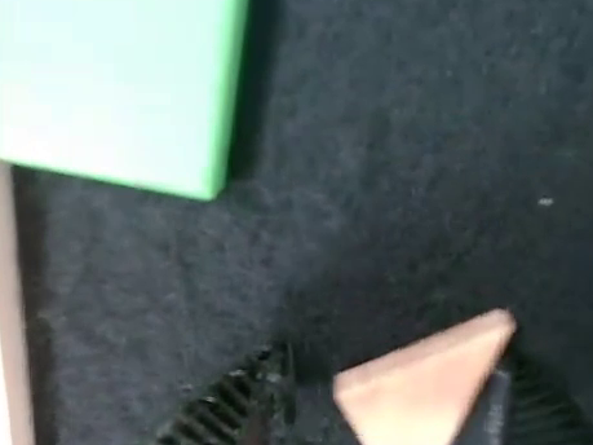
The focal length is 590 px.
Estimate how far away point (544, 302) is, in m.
0.11
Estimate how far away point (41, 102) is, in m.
0.09
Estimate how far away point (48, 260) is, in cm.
11.0
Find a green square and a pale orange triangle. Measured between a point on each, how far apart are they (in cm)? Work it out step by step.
Green square: at (115, 78), depth ~ 8.9 cm
Pale orange triangle: at (425, 401), depth ~ 11.2 cm
Gap in the image plane ~ 7.4 cm
Depth gap = 11.2 - 8.9 = 2.3 cm
Total distance = sqrt(gap in the image plane**2 + depth gap**2) = sqrt(7.4**2 + 2.3**2) = 7.7 cm
